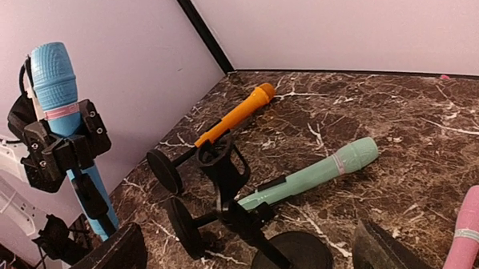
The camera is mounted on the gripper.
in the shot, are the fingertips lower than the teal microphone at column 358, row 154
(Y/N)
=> Y
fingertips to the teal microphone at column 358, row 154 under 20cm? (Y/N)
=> N
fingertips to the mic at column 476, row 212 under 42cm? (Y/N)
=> Y
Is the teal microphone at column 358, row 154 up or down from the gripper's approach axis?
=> down
